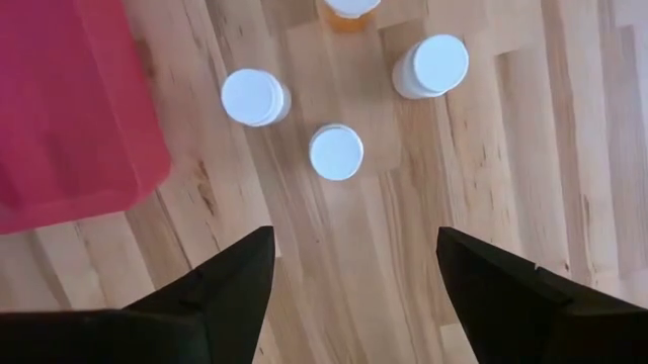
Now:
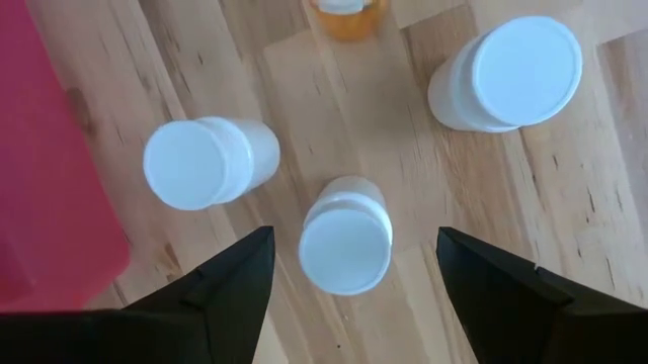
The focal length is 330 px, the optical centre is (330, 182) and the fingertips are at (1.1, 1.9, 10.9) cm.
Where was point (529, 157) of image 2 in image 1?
[450, 120]
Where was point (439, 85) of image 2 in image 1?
[398, 67]
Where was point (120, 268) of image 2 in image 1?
[162, 179]
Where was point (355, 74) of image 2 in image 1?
[346, 54]
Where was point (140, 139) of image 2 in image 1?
[188, 80]
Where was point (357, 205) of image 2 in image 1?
[347, 130]
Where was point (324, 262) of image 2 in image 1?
[325, 158]
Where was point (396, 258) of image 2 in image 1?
[362, 180]
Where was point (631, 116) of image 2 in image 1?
[510, 100]
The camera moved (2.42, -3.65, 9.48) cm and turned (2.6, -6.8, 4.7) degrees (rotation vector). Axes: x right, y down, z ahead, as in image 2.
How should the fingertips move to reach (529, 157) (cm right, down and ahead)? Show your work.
In image 1: (450, 120)
Lens distortion: small
Without the rotation = (450, 120) rotated by (-2.6, 6.8, -4.7) degrees = (490, 121)
Disparity in x = 490 - 529 = -39 px
Pixels from centre = 490 - 330 = 160 px
Depth = (focal length × move right - pixels from centre × move ahead) / disparity = (330 × 2.42 - 160 × 9.48) / (-39) = (798.6 - 1516.8) / (-39) = -718.2 / (-39) = 18.4 cm
Right of the camera = (x - centre x) × depth / focal length = (529 - 330) × 18.4 / 330 = 11.1 cm
Down from the camera = (y - centre y) × depth / focal length = (157 - 182) × 18.4 / 330 = -1.4 cm
Offset = (right, down, depth) - fingertips = (11.1, -1.4, 18.4) - (1.1, 1.9, 10.9) = (10.0, -3.3, 7.5) cm
Between the fingers? no
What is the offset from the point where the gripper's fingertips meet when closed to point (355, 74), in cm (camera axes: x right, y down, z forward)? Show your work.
In image 1: (346, 54)
Lens distortion: small
Without the rotation = (346, 54) rotated by (-2.6, 6.8, -4.7) degrees = (375, 67)
Disparity in x = 375 - 355 = 20 px
Pixels from centre = 375 - 330 = 45 px
Depth = (focal length × move right - pixels from centre × move ahead) / disparity = (330 × 2.42 - 45 × 9.48) / 20 = (798.6 - 426.6) / 20 = 372 / 20 = 18.6 cm
Right of the camera = (x - centre x) × depth / focal length = (355 - 330) × 18.6 / 330 = 1.4 cm
Down from the camera = (y - centre y) × depth / focal length = (74 - 182) × 18.6 / 330 = -6.1 cm
Offset = (right, down, depth) - fingertips = (1.4, -6.1, 18.6) - (1.1, 1.9, 10.9) = (0.3, -8.0, 7.7) cm
Between the fingers? no
